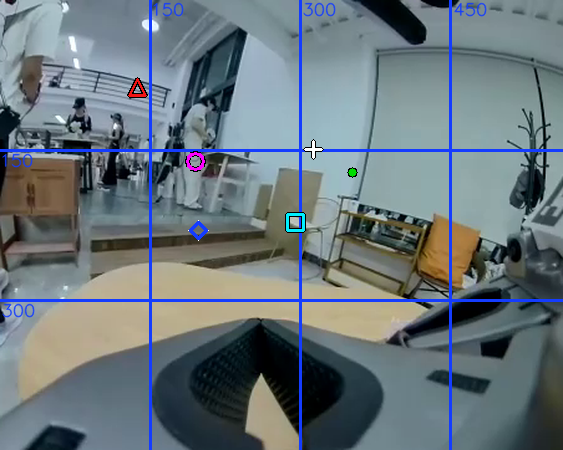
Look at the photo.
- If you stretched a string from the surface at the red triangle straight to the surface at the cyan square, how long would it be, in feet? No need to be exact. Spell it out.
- Eighteen feet
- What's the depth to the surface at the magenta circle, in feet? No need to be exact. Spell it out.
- Seven feet
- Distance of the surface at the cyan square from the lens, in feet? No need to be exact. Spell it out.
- Six feet
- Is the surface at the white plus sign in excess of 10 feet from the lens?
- No
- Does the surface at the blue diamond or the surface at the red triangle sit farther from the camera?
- The surface at the red triangle
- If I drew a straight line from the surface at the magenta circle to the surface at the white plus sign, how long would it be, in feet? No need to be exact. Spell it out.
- Five feet
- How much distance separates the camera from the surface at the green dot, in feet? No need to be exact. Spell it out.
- Six feet
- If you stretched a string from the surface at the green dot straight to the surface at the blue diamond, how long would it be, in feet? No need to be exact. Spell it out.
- Five feet
